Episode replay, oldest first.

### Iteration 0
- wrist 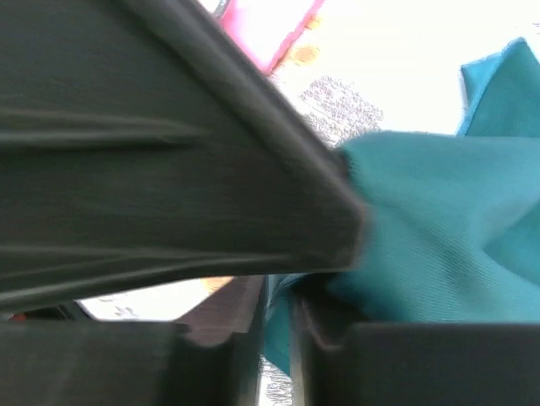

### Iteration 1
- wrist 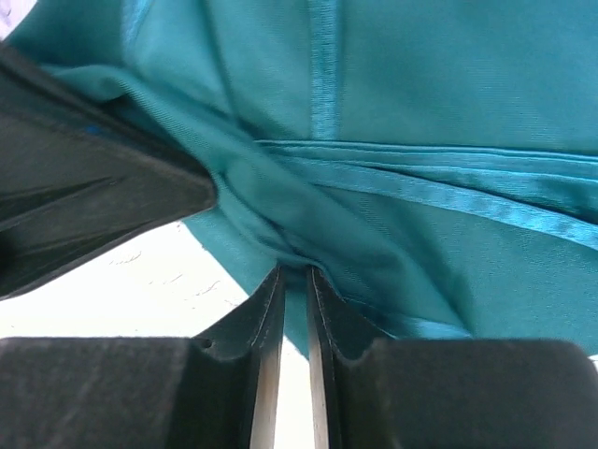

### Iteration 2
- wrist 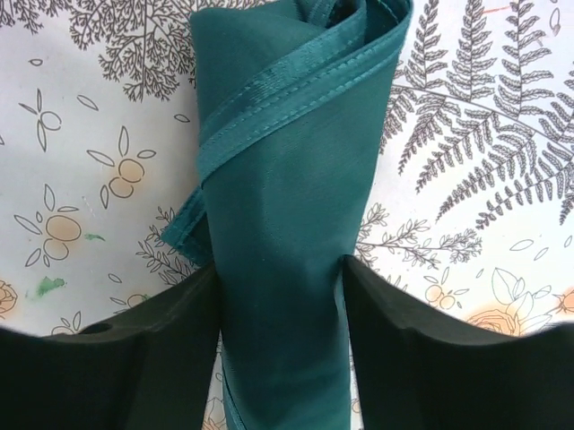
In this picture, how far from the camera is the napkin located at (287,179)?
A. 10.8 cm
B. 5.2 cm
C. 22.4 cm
A.
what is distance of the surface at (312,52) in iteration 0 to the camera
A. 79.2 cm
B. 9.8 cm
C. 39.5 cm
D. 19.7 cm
C.
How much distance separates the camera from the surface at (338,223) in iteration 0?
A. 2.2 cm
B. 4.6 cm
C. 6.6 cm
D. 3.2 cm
C.
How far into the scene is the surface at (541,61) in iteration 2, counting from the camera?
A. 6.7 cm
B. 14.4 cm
B.
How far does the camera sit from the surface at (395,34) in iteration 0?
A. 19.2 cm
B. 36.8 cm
B.
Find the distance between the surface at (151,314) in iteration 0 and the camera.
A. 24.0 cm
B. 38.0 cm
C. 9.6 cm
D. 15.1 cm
B.
